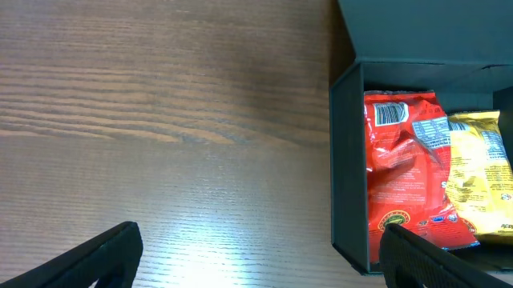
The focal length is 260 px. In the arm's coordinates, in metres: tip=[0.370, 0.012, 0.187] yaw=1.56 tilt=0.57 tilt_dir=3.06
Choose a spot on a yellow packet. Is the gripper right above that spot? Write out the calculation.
Yellow packet: pixel (479, 182)
Going straight down, the gripper lands at: (248, 195)
Error right in the image ~ 0.226 m
Error up in the image ~ 0.016 m
Image right, in the arm's axes = (cos(yaw), sin(yaw)) = (cos(1.56), sin(1.56)) = (0.011, 1.000)
Image up, in the arm's axes = (-sin(yaw), cos(yaw)) = (-1.000, 0.011)
Move = error right * image right + error up * image up = 0.226 * (0.011, 1.000) + 0.016 * (-1.000, 0.011) = (-0.014, 0.226) m
Goal = tip + move = (0.370, 0.012) + (-0.014, 0.226) = (0.356, 0.238) m
Length of the move = sqrt((-0.014)**2 + 0.226**2) = 0.226 m
Lined up (within 0.02 m)? 0.226 >= 0.02, so no
